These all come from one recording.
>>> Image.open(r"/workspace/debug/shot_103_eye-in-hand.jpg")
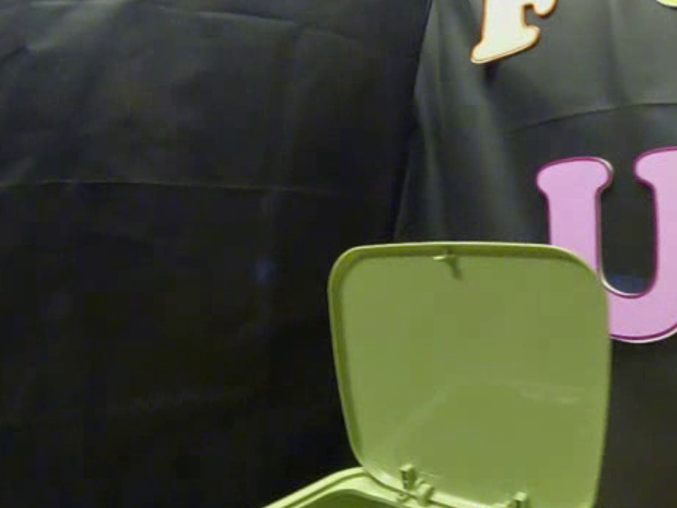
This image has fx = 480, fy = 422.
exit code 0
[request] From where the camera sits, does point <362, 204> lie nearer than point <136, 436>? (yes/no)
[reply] no
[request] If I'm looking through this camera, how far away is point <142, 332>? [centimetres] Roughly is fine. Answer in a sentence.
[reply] In camera coordinates, point <142, 332> has a depth of 72 centimetres.
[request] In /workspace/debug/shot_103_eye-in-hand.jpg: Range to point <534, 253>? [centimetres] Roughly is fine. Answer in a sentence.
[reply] The camera sees point <534, 253> at a depth of 22 centimetres.
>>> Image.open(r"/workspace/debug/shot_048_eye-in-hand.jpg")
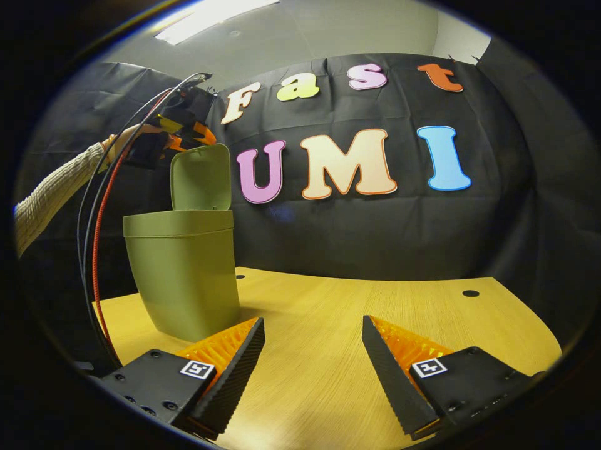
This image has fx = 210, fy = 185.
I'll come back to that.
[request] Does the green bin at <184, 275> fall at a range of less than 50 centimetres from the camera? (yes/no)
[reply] yes
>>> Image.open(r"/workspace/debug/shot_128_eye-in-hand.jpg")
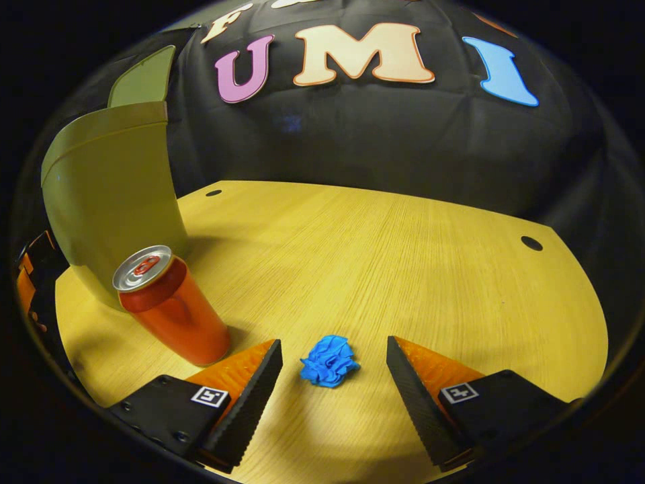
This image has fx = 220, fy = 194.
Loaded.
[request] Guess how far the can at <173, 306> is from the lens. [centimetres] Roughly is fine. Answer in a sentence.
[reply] The can at <173, 306> has a depth from the camera of 11 centimetres.
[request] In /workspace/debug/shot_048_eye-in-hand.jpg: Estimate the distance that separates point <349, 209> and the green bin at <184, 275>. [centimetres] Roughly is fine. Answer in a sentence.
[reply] The distance separating point <349, 209> and the green bin at <184, 275> is roughly 62 centimetres.
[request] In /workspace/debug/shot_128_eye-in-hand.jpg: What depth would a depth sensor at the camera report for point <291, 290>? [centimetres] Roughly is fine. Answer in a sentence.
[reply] Measured from the camera, point <291, 290> is 24 centimetres away.
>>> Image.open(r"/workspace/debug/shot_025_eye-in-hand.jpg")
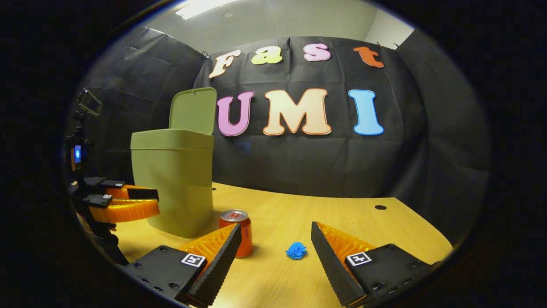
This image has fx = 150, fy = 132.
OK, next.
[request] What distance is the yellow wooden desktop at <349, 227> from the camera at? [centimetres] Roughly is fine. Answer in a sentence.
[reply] The distance between the lens and the yellow wooden desktop at <349, 227> is 34 centimetres.
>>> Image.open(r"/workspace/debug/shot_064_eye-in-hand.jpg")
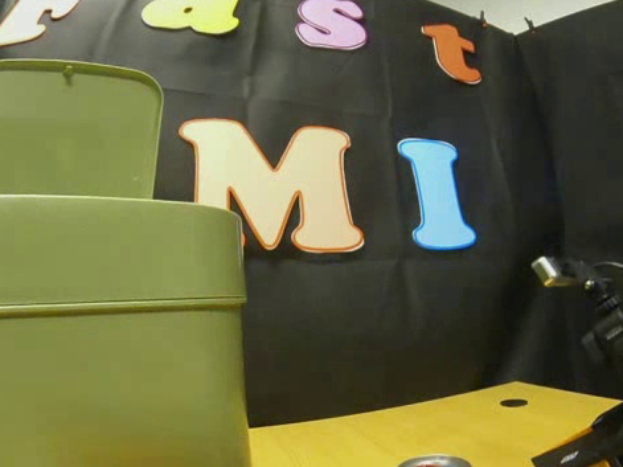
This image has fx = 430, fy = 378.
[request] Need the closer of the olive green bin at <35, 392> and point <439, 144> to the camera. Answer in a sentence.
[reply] Between the olive green bin at <35, 392> and point <439, 144>, the one more in the foreground is the olive green bin at <35, 392>.
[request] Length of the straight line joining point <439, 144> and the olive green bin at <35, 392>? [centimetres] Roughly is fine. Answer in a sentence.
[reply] As the crow flies, point <439, 144> to the olive green bin at <35, 392> is 95 centimetres.
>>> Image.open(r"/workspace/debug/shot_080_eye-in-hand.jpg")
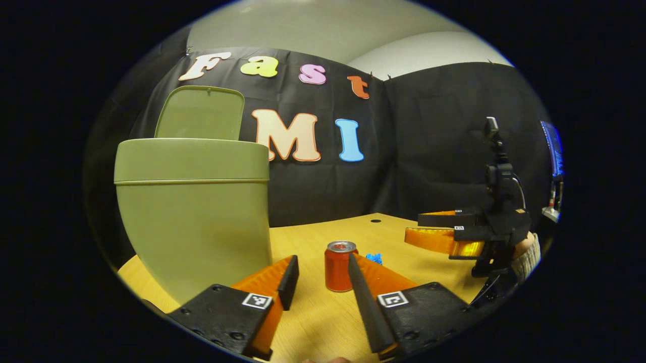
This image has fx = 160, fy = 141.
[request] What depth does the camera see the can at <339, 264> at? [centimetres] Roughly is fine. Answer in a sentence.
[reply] From the lens, the can at <339, 264> is about 22 centimetres away.
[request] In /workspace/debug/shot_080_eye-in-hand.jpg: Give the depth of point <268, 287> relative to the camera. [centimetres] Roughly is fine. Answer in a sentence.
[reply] Along the camera's viewing axis, point <268, 287> is 8 centimetres out.
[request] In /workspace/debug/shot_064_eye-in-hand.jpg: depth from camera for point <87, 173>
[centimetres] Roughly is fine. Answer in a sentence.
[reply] Seen from the camera, point <87, 173> lies at a depth of 29 centimetres.
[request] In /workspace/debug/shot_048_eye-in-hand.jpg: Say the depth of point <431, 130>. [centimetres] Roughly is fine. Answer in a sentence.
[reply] From where the picture was taken, point <431, 130> is about 57 centimetres away.
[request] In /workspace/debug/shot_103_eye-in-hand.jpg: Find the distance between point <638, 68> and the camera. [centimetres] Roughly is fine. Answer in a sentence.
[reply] Looking through the camera, point <638, 68> is about 58 centimetres away.
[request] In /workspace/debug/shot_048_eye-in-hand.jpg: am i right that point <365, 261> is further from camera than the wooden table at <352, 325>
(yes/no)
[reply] yes
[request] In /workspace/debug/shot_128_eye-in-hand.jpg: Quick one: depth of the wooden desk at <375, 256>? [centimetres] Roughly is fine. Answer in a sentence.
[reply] The distance between the lens and the wooden desk at <375, 256> is 29 centimetres.
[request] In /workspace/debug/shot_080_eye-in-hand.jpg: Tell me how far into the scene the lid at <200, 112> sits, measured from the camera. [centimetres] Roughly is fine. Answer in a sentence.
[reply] The lid at <200, 112> is at a depth of 22 centimetres.
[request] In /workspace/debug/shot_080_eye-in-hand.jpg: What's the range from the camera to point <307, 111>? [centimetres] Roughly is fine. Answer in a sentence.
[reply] The depth of point <307, 111> is 76 centimetres.
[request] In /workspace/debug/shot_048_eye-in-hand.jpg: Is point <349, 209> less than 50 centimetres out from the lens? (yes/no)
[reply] no
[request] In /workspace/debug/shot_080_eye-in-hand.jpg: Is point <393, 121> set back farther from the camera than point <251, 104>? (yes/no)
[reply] yes
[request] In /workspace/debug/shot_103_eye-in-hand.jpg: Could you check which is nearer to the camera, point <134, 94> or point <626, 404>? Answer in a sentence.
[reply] Of point <626, 404> and point <134, 94>, the one nearer the lens is point <626, 404>.
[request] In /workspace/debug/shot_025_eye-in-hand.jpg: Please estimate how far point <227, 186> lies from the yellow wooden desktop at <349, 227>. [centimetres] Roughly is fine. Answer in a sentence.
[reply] The 3D distance between point <227, 186> and the yellow wooden desktop at <349, 227> comes to 74 centimetres.
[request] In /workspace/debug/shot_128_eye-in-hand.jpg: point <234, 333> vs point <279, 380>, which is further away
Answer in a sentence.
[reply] Seen from the camera, of point <234, 333> and point <279, 380> the further one is point <234, 333>.
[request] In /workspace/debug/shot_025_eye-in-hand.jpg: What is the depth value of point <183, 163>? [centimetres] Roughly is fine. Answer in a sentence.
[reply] Along the camera's viewing axis, point <183, 163> is 26 centimetres out.
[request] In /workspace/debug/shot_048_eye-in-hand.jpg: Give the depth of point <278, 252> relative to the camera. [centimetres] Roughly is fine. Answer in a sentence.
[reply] Point <278, 252> is at a depth of 90 centimetres.
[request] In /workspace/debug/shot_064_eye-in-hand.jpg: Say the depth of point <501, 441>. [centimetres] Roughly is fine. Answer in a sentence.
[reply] Point <501, 441> lies at roughly 49 centimetres from the camera.
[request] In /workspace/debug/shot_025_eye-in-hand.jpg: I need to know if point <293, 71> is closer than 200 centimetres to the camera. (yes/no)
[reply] yes
